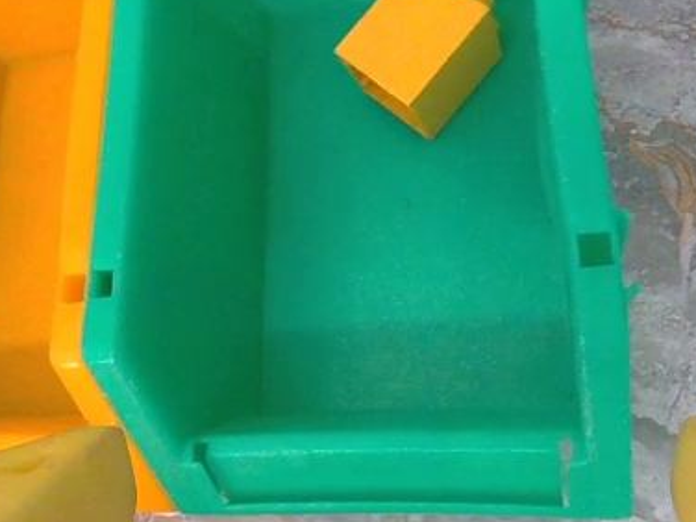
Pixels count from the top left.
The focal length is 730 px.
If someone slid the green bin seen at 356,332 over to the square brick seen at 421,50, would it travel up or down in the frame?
up
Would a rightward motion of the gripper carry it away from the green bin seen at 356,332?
yes
